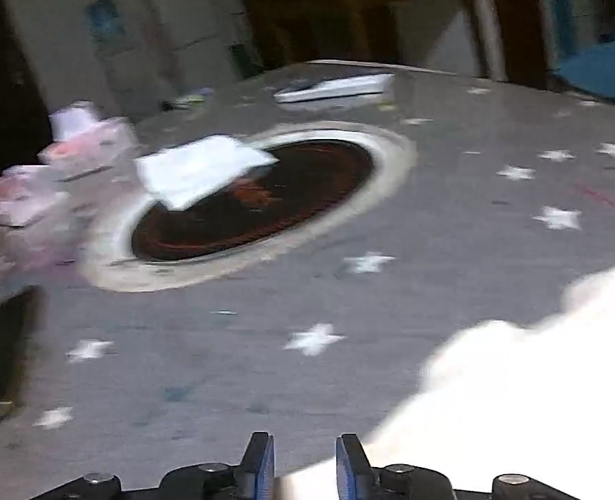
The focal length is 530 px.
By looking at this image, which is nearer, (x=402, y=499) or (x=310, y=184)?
(x=402, y=499)

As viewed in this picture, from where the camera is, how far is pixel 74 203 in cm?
61.7

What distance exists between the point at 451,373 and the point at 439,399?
0.049ft

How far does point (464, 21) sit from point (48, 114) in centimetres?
355.6

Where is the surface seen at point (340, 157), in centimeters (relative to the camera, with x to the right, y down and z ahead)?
(3.0, -8.6, 48.2)

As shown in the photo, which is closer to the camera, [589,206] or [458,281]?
[458,281]

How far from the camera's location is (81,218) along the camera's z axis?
21.90 inches

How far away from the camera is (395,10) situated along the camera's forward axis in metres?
2.876

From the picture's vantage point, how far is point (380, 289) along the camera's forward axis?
275 millimetres

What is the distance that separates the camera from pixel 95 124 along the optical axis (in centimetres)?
73.2

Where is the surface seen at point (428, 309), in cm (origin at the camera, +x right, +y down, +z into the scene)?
(5.9, 2.8, 25.0)

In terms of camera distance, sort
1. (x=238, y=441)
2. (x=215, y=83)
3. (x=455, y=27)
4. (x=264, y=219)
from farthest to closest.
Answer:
1. (x=215, y=83)
2. (x=455, y=27)
3. (x=264, y=219)
4. (x=238, y=441)

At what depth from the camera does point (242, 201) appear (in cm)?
45.5

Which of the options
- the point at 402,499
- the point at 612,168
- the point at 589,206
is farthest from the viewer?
the point at 612,168

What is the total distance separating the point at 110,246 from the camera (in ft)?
1.475

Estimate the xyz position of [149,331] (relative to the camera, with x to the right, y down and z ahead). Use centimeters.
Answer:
(-9.5, 4.8, 30.3)

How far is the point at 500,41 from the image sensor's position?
2302 mm

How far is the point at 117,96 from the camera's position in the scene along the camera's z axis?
4.412 m

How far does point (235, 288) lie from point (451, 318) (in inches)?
5.38

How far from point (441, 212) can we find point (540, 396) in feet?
0.584

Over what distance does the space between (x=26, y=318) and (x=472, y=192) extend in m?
0.338

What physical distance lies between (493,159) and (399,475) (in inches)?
13.23
